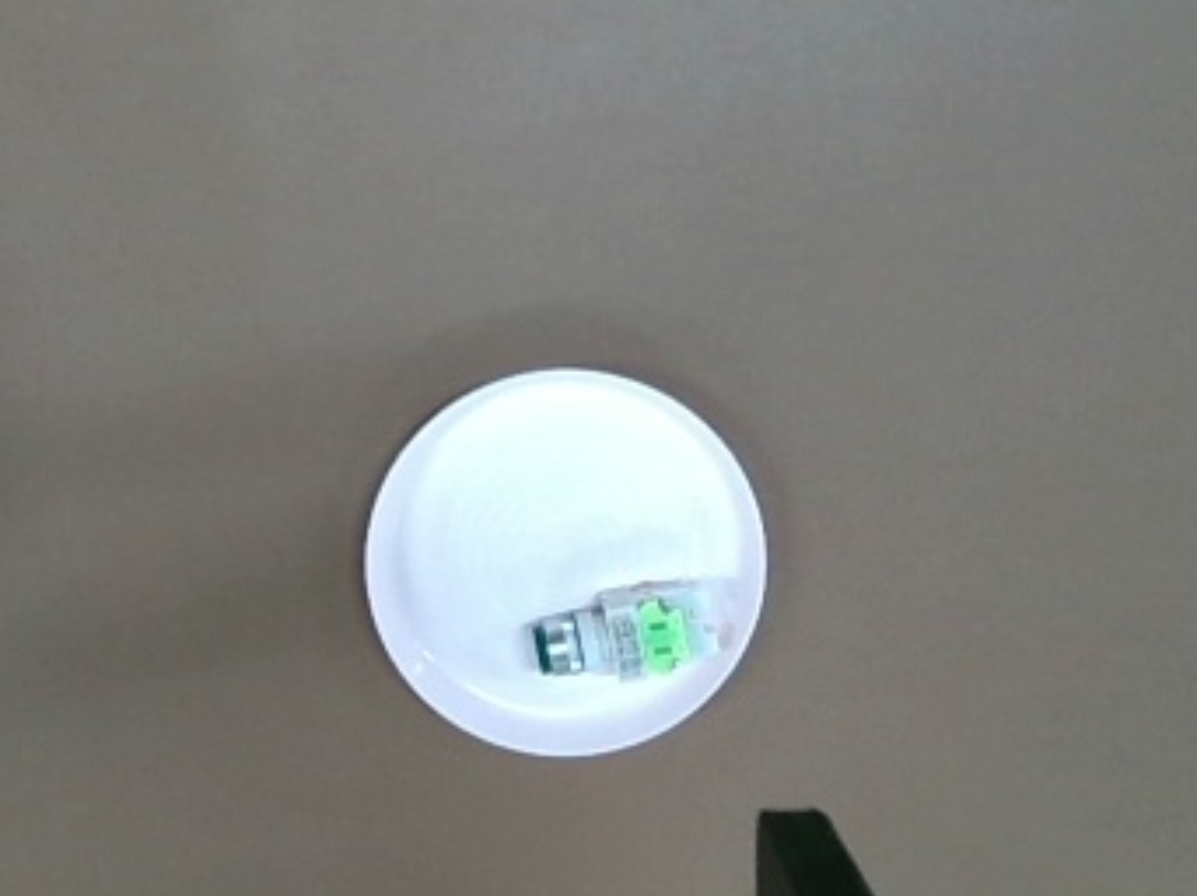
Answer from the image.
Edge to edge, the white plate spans 19 cm.
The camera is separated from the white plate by 63 cm.
